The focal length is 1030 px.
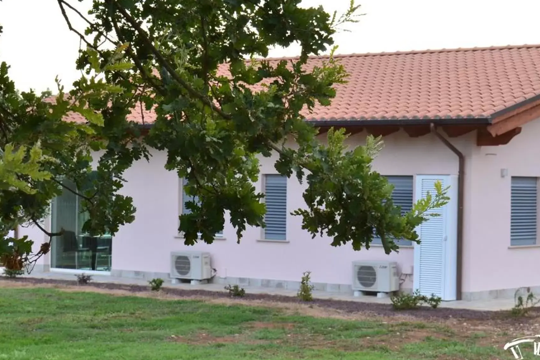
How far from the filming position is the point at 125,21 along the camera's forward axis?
578 centimetres

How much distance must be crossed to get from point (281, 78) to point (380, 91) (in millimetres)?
15681

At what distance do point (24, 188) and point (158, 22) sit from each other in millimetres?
2822

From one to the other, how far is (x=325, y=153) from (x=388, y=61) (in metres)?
19.2

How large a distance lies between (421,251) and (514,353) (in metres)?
5.83

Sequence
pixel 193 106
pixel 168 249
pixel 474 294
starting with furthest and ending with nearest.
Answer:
pixel 168 249
pixel 474 294
pixel 193 106

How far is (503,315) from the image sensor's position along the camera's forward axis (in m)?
15.7

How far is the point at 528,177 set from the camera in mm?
19077

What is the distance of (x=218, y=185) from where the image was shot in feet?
16.8

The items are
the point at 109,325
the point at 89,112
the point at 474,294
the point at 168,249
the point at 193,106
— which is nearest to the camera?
the point at 89,112

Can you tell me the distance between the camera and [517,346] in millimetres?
12348

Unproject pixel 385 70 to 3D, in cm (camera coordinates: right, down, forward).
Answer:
(256, -242, 2267)

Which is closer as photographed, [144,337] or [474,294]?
[144,337]

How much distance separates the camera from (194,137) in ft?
15.8

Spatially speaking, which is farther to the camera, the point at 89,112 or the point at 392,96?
the point at 392,96

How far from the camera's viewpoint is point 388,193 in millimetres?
4693

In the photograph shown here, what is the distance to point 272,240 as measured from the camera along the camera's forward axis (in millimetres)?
19797

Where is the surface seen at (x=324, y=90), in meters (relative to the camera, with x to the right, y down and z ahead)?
(0.26, -0.43, 4.92)

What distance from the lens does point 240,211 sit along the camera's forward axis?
504 centimetres

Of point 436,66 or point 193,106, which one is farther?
point 436,66

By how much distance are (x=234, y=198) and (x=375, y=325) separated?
976 centimetres

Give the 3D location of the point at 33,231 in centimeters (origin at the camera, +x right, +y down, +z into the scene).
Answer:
(-544, 119, 2357)

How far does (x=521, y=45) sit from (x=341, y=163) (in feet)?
63.1
